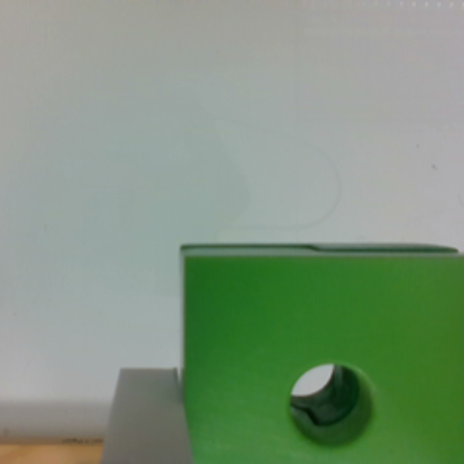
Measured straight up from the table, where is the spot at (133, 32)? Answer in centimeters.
It's 0.0cm up.

